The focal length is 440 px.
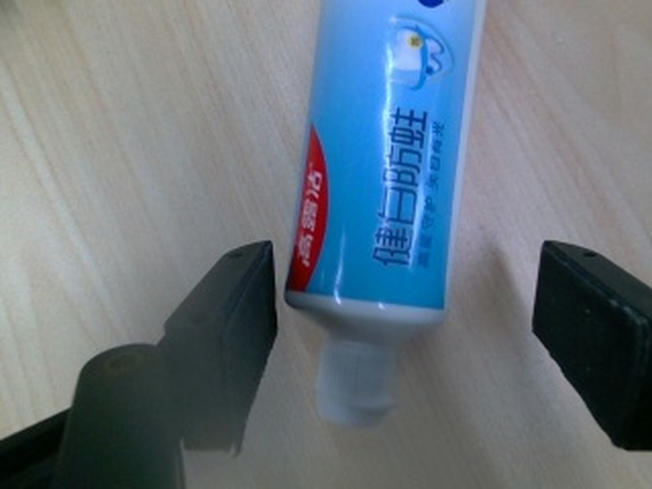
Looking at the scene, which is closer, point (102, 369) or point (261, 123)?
point (102, 369)

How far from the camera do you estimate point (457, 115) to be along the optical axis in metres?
0.092

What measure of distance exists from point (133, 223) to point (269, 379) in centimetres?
5.9

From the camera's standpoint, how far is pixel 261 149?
128mm

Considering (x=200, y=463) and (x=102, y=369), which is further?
(x=200, y=463)

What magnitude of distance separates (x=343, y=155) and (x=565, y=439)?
0.099 meters

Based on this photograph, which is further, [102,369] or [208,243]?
[208,243]

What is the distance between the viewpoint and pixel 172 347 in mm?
68

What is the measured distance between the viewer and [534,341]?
0.118m

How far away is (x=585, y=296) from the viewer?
0.244ft

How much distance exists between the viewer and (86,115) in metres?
0.134

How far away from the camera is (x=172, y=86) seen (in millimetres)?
131

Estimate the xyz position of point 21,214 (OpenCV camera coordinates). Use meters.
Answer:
(-0.087, -0.009, 0.135)

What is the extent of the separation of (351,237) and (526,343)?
65 millimetres

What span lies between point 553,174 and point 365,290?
0.070 m

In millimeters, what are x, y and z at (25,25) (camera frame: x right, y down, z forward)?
(-87, -64, 137)

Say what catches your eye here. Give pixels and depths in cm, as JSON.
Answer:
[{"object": "toothpaste tube", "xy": [384, 204], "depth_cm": 8.7}]

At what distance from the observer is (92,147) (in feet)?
0.438
